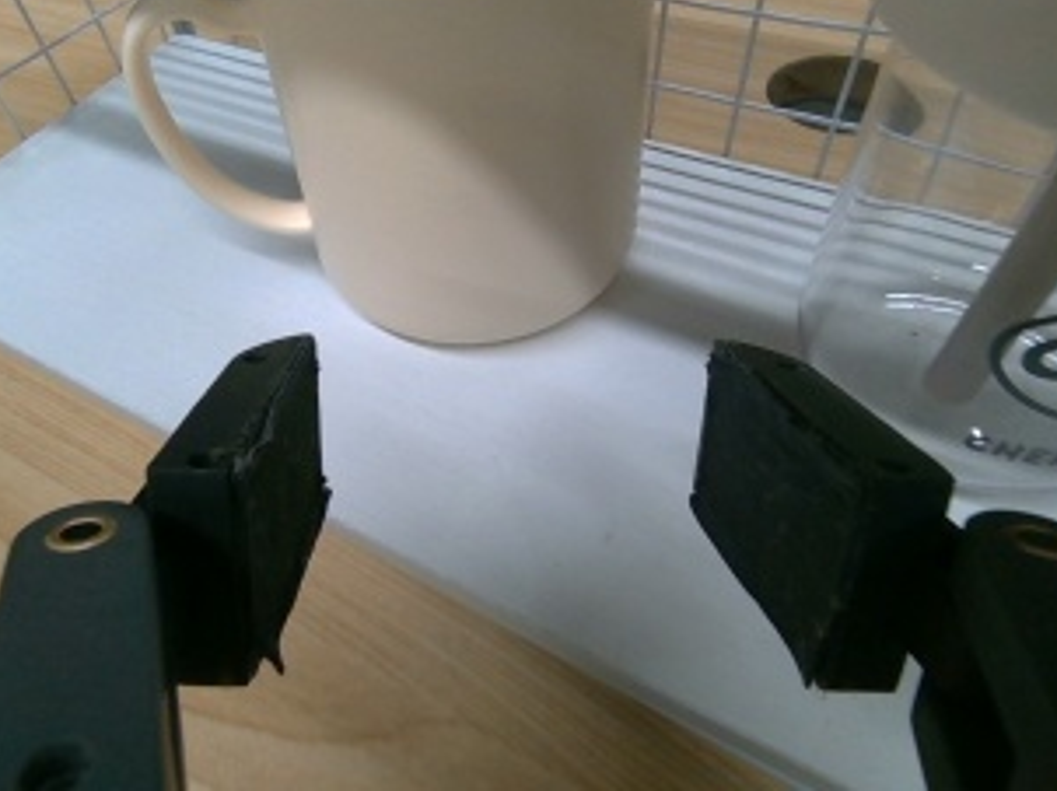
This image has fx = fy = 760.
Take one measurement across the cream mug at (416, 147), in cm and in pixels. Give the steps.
Physical span ≈ 11.4 cm
Endpoints: (159, 147), (638, 147)
Span in the image = 638 - 159 = 479 px
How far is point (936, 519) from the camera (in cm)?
7.2
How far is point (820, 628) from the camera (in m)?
0.08
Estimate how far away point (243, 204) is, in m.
0.20
